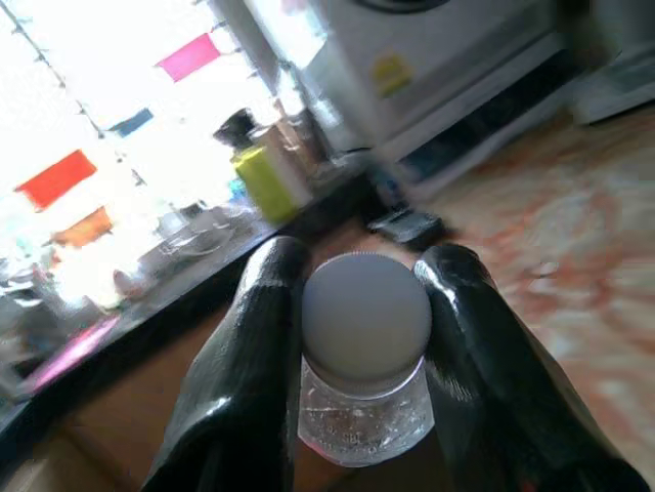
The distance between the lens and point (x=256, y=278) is 8.1 centimetres.
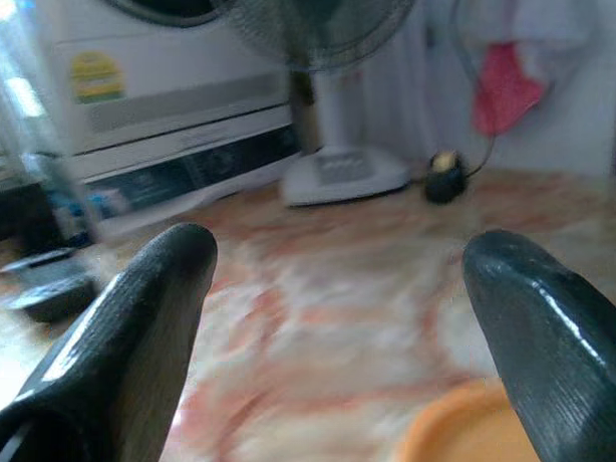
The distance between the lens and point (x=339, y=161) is 75.8 centimetres.
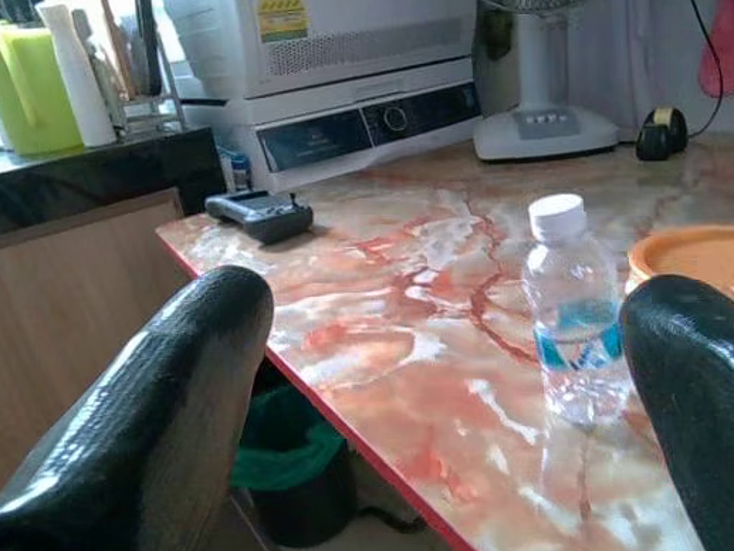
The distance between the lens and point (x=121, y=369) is 7.0 centimetres.
